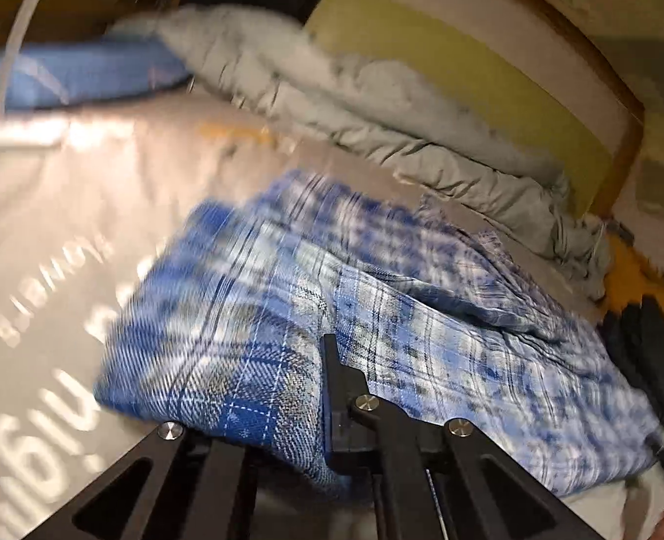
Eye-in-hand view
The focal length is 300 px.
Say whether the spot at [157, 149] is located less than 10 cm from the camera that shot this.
No
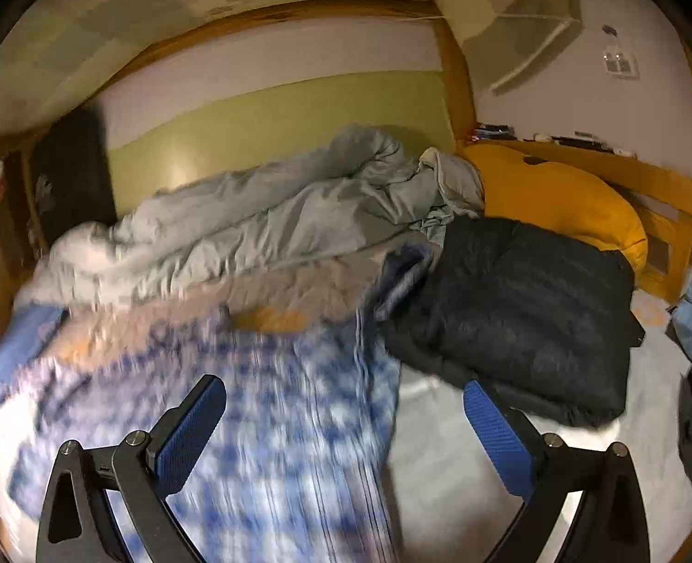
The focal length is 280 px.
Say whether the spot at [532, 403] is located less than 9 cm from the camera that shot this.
No
